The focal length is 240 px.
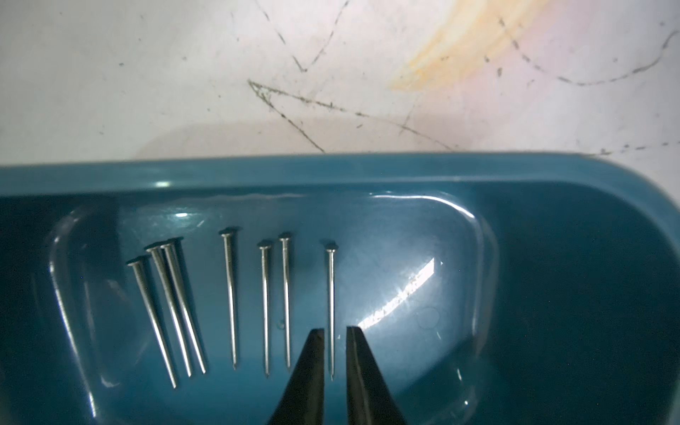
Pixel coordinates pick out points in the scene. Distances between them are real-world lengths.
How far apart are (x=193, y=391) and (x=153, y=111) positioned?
0.14m

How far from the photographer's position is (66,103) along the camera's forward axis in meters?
0.10

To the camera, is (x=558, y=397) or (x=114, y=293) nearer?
(x=558, y=397)

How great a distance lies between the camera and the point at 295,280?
12.1 centimetres

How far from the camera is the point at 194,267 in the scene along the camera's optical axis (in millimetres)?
117

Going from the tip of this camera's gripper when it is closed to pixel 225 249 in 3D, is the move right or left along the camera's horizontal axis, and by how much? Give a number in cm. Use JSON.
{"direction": "left", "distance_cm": 5.3}

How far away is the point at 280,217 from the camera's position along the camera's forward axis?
113 millimetres

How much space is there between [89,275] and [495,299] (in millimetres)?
201

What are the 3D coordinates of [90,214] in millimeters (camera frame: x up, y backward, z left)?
(-2, -108, 112)

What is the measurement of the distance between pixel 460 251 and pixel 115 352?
185mm

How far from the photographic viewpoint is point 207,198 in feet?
0.35

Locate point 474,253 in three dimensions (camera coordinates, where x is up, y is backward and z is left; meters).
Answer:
(-0.021, -0.121, -0.070)

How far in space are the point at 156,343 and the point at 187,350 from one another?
0.02 metres

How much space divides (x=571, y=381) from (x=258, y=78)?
0.550ft

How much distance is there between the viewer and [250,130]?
0.356ft

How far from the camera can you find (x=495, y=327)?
12.3 centimetres

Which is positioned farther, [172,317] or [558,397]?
[172,317]

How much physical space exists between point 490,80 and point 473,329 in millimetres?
118

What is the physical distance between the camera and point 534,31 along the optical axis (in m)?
0.10

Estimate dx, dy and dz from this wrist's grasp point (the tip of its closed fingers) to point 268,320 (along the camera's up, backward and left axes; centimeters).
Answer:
(-0.4, -2.9, 3.6)

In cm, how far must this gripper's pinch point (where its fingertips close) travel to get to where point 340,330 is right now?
3.4

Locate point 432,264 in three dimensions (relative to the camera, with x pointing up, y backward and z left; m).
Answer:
(-0.026, -0.121, -0.049)

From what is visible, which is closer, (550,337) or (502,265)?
(550,337)

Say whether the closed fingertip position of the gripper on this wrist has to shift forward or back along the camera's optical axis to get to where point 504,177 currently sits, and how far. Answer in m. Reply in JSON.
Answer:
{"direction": "back", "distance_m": 0.047}

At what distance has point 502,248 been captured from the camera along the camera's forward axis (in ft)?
0.38
